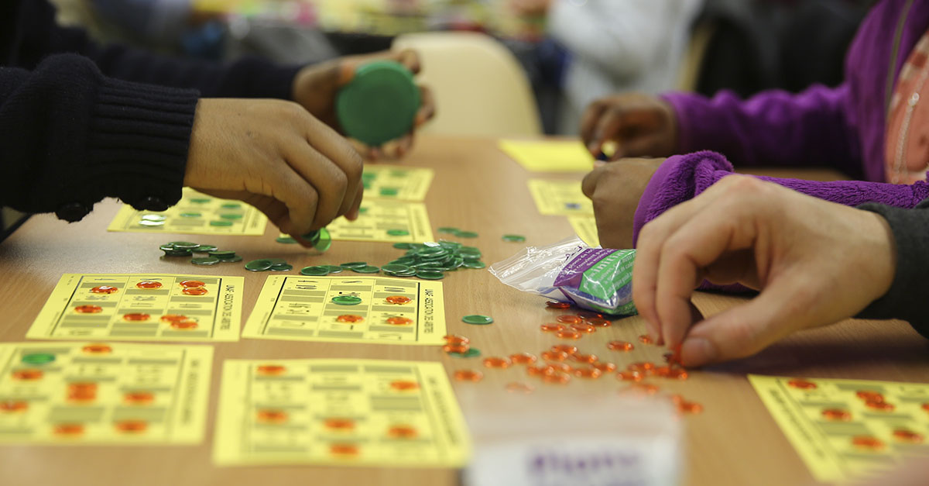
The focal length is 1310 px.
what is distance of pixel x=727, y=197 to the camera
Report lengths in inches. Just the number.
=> 31.5
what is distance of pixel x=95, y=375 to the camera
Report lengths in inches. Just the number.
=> 29.7
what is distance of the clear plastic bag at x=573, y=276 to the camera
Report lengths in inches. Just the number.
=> 35.0
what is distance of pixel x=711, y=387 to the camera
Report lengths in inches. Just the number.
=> 31.3
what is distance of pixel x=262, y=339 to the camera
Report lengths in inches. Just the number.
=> 32.2
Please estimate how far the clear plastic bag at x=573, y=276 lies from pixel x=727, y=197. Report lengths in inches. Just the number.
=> 5.3
